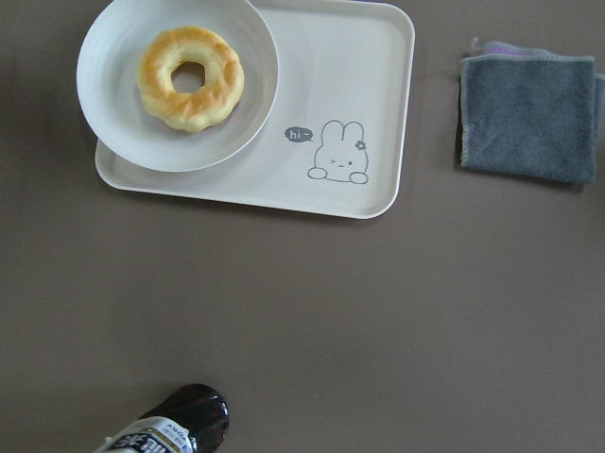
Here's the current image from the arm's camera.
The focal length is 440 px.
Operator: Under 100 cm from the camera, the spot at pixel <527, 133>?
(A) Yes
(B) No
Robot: (A)
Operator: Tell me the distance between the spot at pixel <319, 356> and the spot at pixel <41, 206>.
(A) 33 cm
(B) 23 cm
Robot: (A)
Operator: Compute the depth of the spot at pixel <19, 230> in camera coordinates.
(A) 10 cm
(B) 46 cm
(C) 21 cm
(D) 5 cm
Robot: (B)
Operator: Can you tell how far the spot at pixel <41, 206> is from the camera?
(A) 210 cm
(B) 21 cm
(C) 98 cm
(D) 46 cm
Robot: (D)
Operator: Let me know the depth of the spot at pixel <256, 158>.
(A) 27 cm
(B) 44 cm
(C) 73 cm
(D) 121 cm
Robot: (B)
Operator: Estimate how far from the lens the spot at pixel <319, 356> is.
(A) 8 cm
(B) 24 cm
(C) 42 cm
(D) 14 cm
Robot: (C)
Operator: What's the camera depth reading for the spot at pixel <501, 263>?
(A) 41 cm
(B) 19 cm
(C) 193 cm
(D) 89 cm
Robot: (A)
